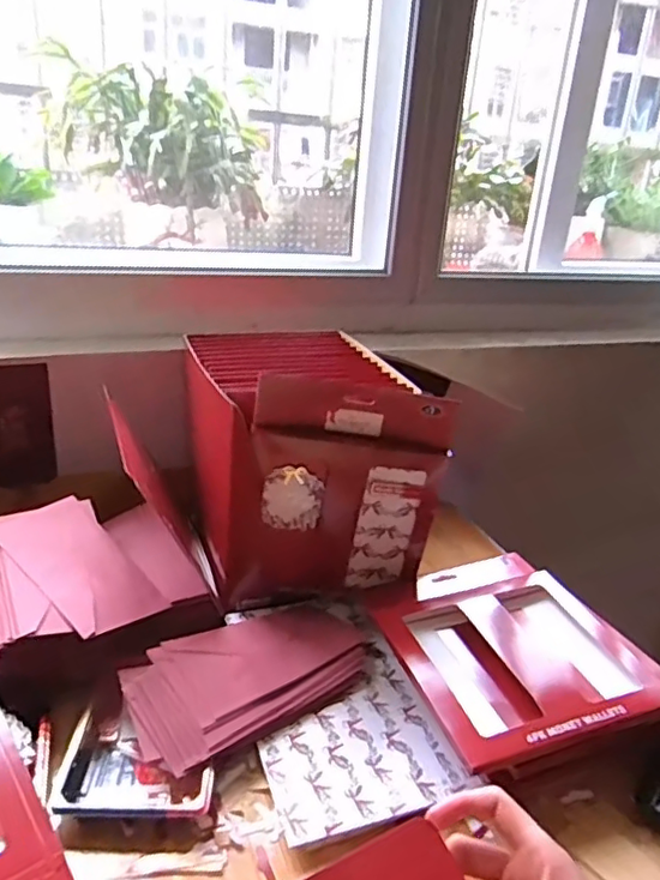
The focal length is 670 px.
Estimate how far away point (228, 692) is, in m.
0.59
